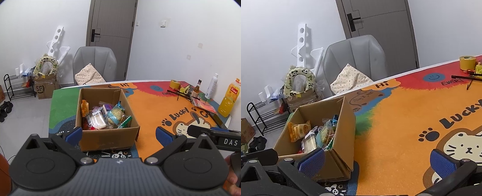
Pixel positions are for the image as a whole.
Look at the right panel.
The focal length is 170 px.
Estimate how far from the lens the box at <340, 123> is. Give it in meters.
Maybe 0.338 meters.
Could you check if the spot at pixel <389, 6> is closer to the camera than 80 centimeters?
No.
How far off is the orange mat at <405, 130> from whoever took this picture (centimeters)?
40.8 centimeters or so.
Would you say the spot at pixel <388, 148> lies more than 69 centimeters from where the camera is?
No.
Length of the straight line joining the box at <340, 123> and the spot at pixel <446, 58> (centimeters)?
That's roughly 144.4 centimeters.
